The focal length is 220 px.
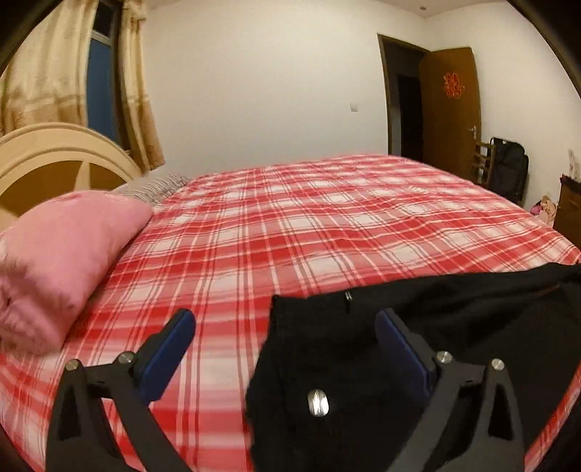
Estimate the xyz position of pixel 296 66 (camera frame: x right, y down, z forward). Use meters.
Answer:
(0.129, -1.799, 1.667)

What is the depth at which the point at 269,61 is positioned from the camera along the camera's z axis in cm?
159.2

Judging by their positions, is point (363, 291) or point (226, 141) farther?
point (226, 141)

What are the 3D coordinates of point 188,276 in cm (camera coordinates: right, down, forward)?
(-17.1, 5.2, 37.1)

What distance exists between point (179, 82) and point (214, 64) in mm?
372

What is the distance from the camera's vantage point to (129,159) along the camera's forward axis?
1140mm

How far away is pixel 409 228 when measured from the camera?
456 millimetres

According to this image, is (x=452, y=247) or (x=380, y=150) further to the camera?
(x=380, y=150)

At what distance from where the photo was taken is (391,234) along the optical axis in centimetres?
44.5

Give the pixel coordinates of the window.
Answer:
(101, 84)

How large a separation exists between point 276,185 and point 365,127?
1.924m

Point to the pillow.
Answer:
[62, 261]

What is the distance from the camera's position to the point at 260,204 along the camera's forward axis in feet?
2.147

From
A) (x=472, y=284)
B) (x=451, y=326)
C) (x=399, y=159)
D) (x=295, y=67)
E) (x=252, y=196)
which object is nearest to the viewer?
(x=451, y=326)

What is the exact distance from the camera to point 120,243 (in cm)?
42.4

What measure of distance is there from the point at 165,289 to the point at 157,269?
0.082 meters

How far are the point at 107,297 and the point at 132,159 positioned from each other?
131.3 cm

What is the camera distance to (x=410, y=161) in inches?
45.26

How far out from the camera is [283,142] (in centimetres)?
204.0

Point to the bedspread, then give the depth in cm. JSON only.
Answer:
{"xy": [327, 226], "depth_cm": 49.7}
